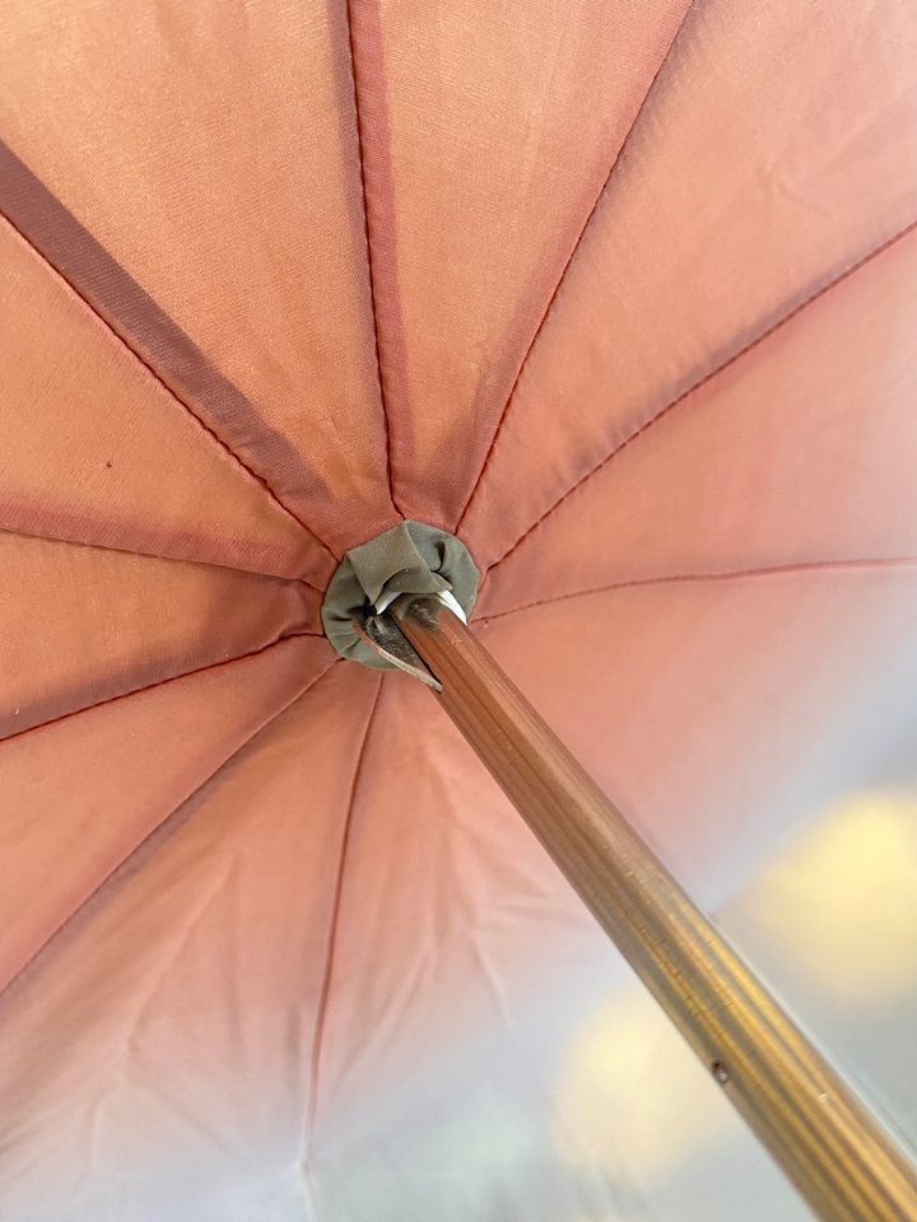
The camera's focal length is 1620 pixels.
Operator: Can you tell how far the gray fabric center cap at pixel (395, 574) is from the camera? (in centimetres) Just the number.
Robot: 40.0
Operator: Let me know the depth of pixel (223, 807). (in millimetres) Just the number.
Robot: 433
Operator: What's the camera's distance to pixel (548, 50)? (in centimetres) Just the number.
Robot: 35.5
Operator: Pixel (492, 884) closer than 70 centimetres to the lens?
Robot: yep
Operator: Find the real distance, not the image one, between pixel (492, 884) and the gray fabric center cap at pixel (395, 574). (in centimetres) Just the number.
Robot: 12.1
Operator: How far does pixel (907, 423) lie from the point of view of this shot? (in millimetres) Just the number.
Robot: 442
